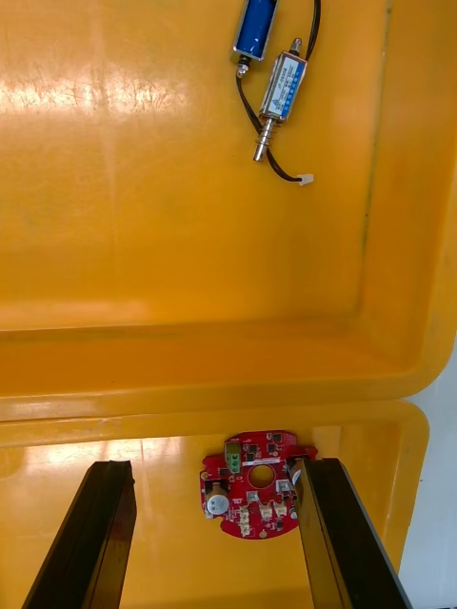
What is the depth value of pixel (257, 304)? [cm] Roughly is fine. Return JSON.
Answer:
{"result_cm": 24}
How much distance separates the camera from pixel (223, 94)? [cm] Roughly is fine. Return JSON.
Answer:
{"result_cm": 20}
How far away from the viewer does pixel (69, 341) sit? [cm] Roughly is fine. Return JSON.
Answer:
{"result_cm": 23}
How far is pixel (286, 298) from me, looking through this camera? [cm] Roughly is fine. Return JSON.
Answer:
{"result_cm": 24}
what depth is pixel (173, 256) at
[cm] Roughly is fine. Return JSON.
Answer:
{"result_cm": 23}
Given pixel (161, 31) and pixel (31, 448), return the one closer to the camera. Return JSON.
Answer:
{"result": "pixel (161, 31)"}
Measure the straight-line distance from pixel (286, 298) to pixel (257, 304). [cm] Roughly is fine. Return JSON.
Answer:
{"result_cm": 2}
